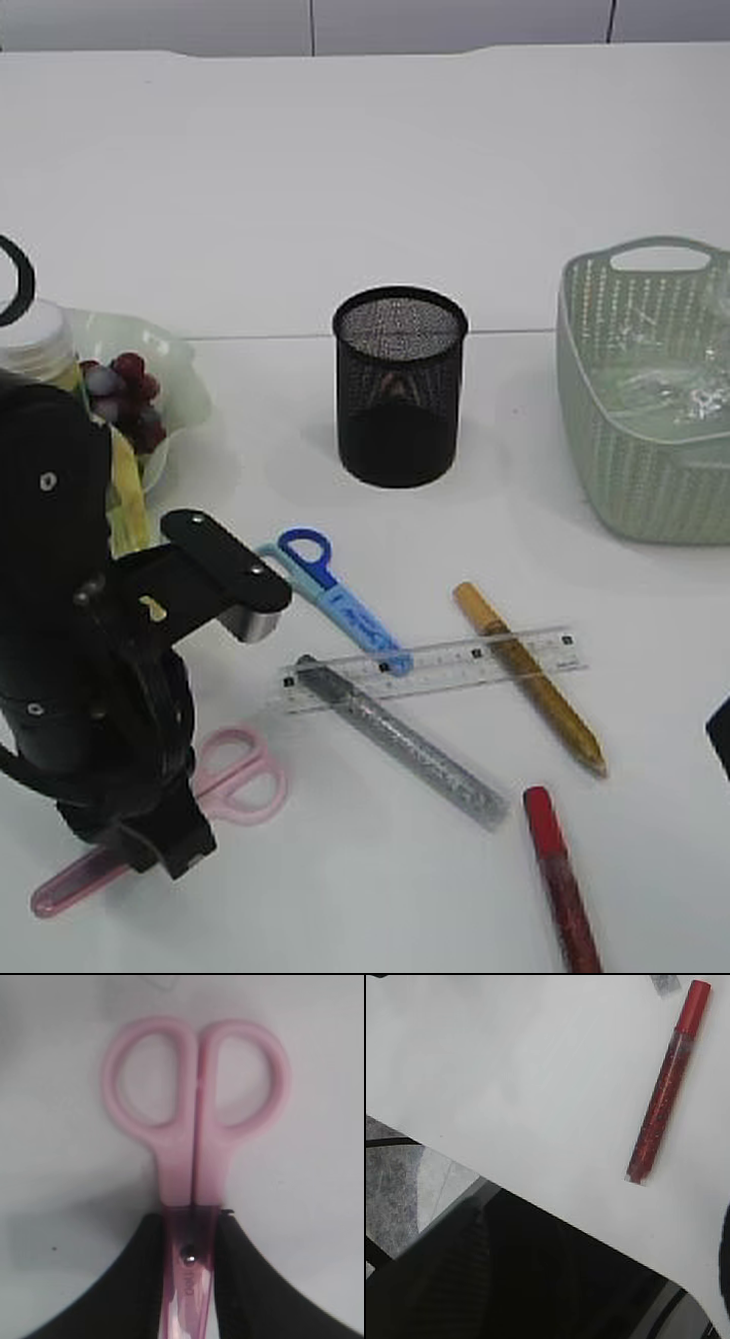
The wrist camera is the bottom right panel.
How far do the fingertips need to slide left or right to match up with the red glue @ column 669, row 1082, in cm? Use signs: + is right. 4.5
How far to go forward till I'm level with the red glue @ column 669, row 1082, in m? 0.185
